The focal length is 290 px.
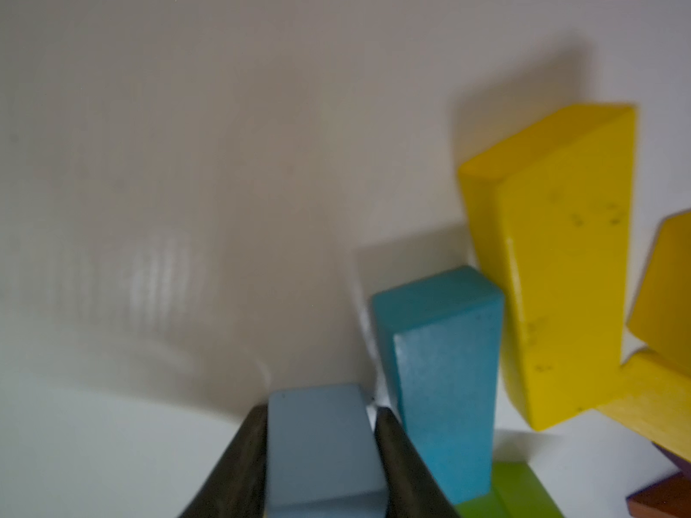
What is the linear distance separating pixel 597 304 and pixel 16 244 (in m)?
0.138

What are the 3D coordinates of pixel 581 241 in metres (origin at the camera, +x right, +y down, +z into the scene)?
(0.053, -0.004, 0.071)

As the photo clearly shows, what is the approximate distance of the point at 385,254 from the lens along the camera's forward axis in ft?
0.252

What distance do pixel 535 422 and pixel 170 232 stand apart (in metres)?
0.120

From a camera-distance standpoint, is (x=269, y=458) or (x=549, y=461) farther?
(x=549, y=461)

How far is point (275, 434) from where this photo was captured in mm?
77

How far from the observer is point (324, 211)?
0.223 ft

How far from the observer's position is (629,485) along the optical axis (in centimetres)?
18.0

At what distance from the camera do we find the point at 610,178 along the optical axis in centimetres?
6.5

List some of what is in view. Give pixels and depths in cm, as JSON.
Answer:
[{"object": "pale-blue cube", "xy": [321, 447], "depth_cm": 7.5}, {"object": "narrow teal bar", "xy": [447, 380], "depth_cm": 8.0}]

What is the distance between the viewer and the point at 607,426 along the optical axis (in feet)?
0.471

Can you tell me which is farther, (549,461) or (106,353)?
(549,461)

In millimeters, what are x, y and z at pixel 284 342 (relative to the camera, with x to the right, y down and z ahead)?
(-18, 23, 83)

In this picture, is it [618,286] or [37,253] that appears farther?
[618,286]

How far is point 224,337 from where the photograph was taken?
7.8 cm

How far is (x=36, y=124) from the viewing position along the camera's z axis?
0.048 meters

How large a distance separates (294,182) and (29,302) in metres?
0.068

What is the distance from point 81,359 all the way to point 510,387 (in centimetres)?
12.9
